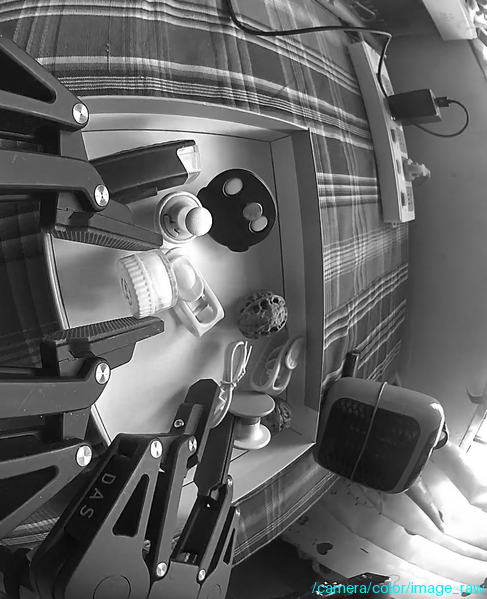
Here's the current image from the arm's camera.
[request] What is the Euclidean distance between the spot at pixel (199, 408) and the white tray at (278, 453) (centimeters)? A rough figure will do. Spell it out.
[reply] eleven centimetres
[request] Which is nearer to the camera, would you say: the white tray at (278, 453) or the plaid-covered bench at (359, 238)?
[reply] the white tray
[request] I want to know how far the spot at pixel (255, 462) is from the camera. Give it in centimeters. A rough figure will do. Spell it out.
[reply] twenty centimetres
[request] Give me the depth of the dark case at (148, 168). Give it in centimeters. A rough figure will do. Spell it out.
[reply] ten centimetres
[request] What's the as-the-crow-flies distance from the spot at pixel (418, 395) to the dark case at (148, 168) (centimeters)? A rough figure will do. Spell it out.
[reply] twenty-seven centimetres
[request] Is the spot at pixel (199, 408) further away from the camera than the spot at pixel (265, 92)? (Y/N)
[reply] N
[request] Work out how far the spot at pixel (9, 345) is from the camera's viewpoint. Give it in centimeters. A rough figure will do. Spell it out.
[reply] nine centimetres
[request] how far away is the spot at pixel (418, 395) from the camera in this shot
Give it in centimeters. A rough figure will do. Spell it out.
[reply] twenty-one centimetres
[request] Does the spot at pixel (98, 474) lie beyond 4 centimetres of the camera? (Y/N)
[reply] Y
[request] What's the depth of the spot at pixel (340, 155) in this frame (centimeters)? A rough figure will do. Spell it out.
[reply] twenty-three centimetres
